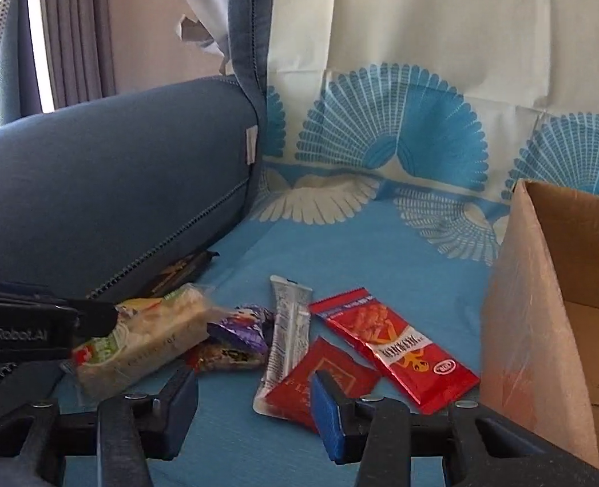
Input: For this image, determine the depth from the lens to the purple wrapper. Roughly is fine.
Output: 26 centimetres
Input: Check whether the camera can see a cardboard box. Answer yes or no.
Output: yes
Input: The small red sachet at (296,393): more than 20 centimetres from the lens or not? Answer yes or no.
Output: yes
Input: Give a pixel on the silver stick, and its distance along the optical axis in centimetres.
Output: (288,335), 32 centimetres
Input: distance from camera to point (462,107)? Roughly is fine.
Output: 54 centimetres
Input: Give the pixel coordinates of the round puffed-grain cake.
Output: I can't tell, because I don't see any round puffed-grain cake.
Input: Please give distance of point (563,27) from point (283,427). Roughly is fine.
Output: 61 centimetres
